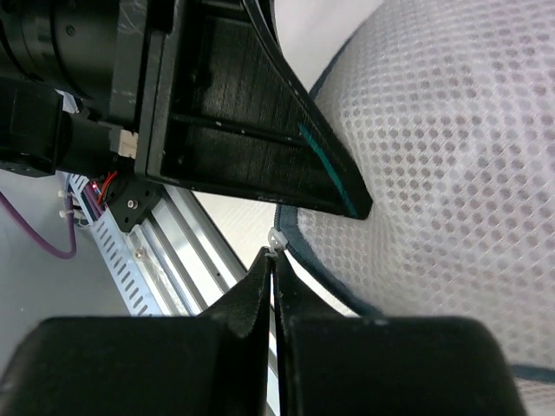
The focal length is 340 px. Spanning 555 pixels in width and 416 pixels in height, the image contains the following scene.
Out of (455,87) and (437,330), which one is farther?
(455,87)

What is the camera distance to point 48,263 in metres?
0.445

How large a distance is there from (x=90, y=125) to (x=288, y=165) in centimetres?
31.3

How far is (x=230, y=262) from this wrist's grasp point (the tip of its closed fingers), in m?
0.165

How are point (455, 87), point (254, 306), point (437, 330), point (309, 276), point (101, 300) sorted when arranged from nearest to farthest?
point (437, 330), point (254, 306), point (455, 87), point (309, 276), point (101, 300)

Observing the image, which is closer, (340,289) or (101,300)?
(340,289)

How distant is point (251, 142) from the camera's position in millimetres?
126

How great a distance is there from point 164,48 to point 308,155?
0.198 ft

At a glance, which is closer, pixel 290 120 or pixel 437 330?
pixel 437 330

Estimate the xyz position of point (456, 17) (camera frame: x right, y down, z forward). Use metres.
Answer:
(0.062, -0.065, 0.115)

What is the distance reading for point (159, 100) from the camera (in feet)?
0.370

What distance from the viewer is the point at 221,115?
0.407 ft

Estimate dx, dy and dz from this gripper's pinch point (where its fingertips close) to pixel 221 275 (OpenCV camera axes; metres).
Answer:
(-0.047, 0.039, 0.159)

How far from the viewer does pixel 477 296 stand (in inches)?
3.78

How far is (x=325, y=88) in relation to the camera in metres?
0.142

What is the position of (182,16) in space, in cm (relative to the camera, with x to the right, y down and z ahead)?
(-3.0, -6.1, 10.6)

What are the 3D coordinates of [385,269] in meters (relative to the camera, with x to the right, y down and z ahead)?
(0.037, 0.020, 0.114)

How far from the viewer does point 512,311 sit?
0.091 m

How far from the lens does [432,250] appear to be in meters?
0.103

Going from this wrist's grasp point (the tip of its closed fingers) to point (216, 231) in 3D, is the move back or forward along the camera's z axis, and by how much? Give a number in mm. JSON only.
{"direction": "forward", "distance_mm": 171}

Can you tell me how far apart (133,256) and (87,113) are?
0.194 meters

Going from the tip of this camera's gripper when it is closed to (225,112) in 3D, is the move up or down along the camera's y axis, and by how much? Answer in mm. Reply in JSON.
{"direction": "up", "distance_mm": 56}

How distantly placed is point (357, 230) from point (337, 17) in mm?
232

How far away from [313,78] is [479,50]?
7.61 inches

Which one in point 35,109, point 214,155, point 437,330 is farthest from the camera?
point 35,109

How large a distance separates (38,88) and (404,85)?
313 millimetres

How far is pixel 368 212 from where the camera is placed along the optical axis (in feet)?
0.403
